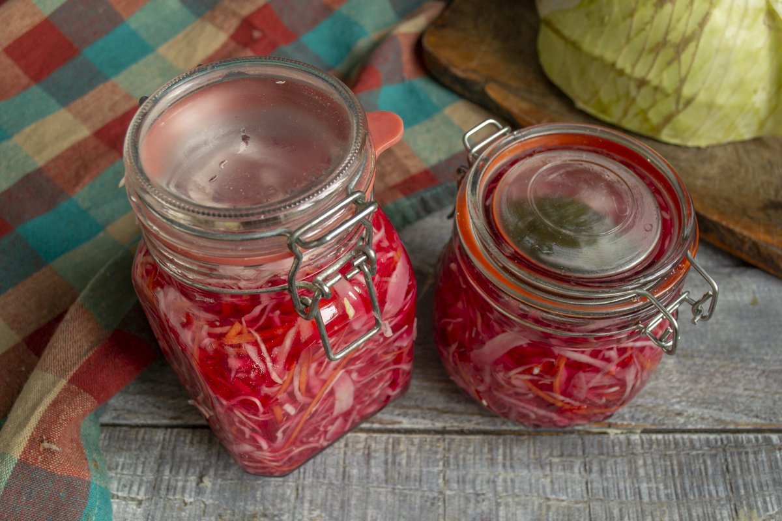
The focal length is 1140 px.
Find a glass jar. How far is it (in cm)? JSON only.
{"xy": [271, 254], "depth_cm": 43.0}
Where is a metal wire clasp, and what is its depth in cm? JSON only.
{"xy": [332, 273], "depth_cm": 44.4}
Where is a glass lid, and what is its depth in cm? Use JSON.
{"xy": [575, 217], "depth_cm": 48.1}
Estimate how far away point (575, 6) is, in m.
0.634
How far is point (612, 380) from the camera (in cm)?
50.7
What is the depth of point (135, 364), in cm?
55.3
